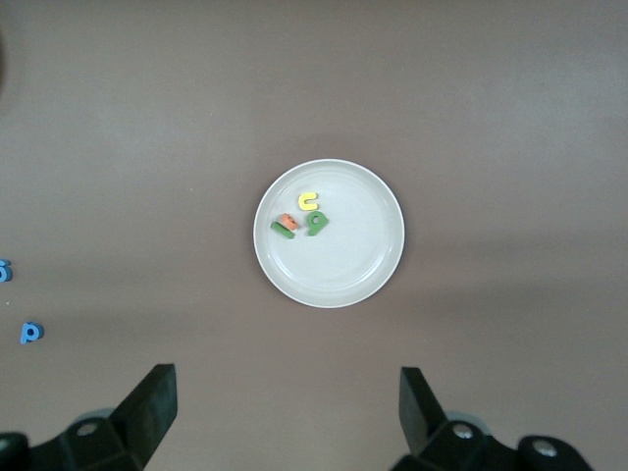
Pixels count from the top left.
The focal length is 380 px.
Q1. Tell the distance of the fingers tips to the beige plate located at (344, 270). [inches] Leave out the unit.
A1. 14.4

